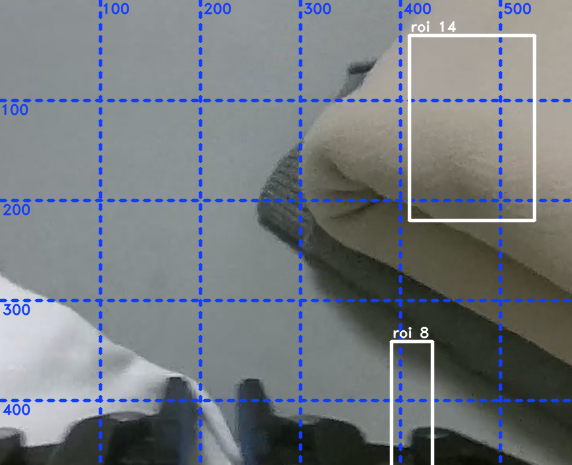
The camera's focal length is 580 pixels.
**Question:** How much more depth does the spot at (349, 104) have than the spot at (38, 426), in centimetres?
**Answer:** 3.9 cm

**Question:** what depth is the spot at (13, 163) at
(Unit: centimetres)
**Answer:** 21.8 cm

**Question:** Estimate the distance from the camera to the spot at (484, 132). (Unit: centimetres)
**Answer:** 15.2 cm

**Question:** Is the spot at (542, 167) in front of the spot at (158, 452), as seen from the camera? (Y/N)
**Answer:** N

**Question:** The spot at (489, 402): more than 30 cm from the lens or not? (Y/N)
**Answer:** N

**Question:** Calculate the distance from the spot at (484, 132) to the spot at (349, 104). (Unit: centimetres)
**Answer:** 4.3 cm

